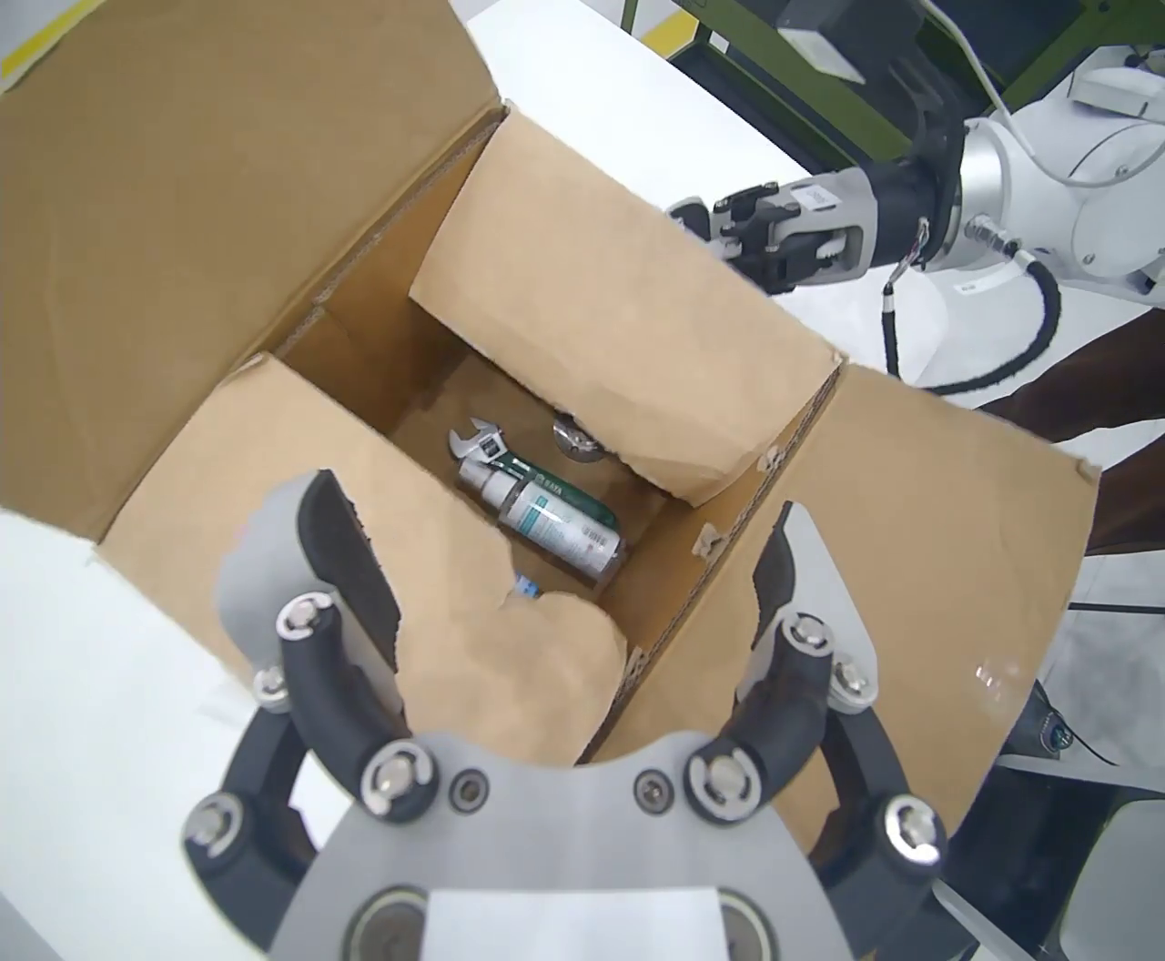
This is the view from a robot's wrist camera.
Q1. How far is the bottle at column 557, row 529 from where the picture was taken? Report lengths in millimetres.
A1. 314 millimetres

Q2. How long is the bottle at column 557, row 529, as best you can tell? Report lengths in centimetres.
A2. 13.6 centimetres

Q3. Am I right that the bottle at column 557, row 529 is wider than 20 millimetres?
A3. Yes

